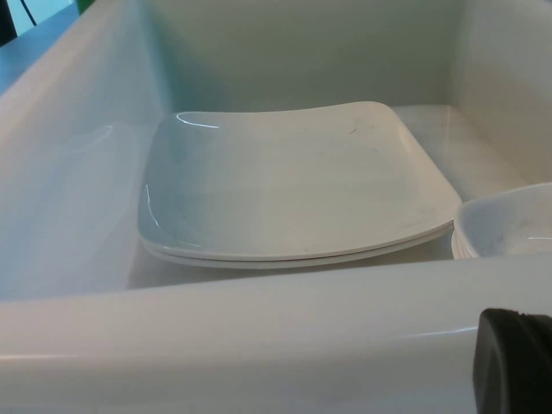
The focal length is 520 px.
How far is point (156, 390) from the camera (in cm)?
12.4
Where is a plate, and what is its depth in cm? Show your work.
Location: (300, 184)
Endpoints: (141, 191), (441, 174)
Size in the image = √((441 − 141)² + (191 − 174)²) = 300 px
Physical size ≈ 23.3 cm
Distance = focal length × physical size / size in the image = 520 × 23.3 / 300 = 40.4 cm
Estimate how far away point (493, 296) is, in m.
0.136
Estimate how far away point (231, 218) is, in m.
0.391
